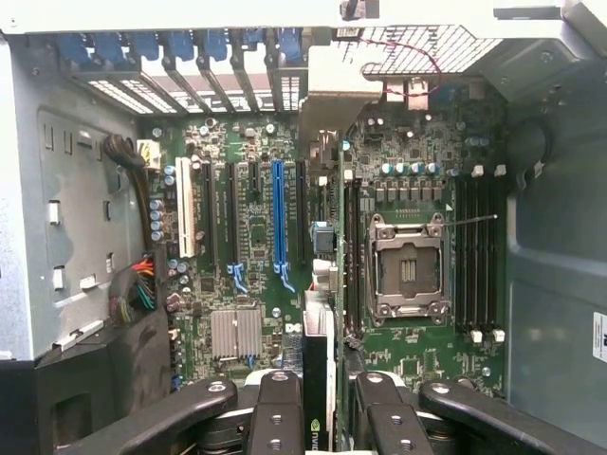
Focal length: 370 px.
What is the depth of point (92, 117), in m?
0.256
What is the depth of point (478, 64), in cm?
27.7
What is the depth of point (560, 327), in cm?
27.6
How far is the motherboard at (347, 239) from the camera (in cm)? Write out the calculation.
True size ≈ 31.6 cm
Endpoints: (153, 239), (504, 239)
Apparent size = 504 - 153 = 351 px
Depth = focal length · true size / apparent size = 370 · 31.6 / 351 = 33.3 cm
